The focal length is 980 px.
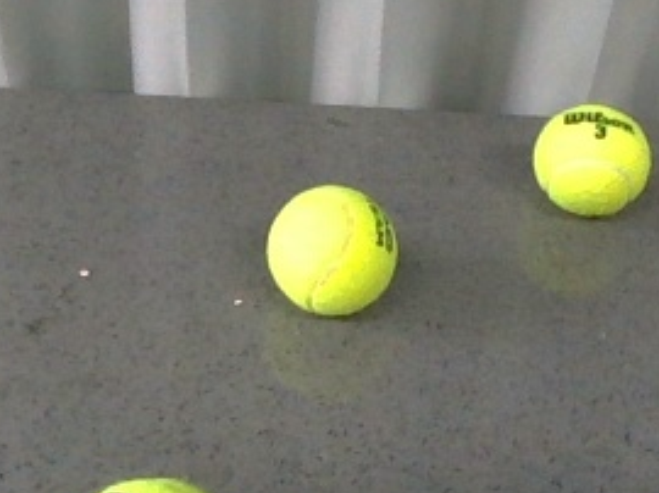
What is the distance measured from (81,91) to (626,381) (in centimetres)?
43.9

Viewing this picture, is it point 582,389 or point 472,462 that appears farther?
point 582,389

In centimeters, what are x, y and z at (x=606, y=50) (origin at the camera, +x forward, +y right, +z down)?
(68.2, 19.4, -13.9)

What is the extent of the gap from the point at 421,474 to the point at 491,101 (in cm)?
36.5

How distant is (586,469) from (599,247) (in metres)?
0.177

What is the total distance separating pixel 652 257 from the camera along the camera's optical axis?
58.7cm

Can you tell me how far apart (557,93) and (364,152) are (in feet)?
0.512

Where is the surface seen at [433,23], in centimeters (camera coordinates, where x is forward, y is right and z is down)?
(67.3, 7.2, -15.6)

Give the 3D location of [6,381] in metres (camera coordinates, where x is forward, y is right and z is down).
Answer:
(0.457, -0.151, 0.063)

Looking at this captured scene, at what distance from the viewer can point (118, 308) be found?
50.6 cm

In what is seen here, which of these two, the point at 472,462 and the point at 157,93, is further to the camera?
the point at 157,93

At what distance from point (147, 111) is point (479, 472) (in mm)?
359

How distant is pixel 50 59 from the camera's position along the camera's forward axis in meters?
0.702

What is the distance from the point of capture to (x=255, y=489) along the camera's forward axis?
42.3 centimetres

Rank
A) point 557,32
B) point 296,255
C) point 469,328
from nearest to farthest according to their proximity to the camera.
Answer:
1. point 296,255
2. point 469,328
3. point 557,32

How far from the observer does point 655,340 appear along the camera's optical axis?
525 mm

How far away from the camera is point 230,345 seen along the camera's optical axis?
1.615ft

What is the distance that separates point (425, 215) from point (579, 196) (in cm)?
9.2

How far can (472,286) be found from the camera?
547 millimetres

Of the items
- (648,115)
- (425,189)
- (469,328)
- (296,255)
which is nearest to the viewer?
(296,255)

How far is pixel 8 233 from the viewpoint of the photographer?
1.794 feet

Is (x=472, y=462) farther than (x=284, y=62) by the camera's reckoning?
No

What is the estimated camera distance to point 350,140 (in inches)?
26.18
